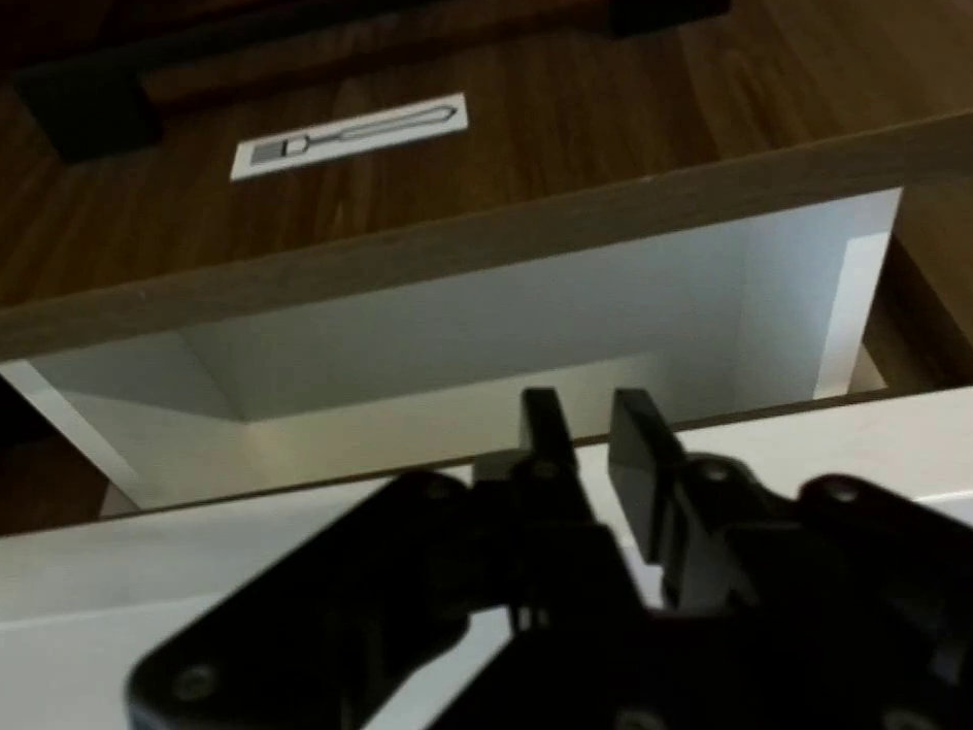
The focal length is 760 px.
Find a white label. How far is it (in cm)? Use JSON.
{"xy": [349, 137], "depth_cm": 22.6}
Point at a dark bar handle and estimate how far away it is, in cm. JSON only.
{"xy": [267, 30], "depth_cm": 22.2}
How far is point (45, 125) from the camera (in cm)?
24.2
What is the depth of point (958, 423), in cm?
24.2
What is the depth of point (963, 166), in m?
0.188
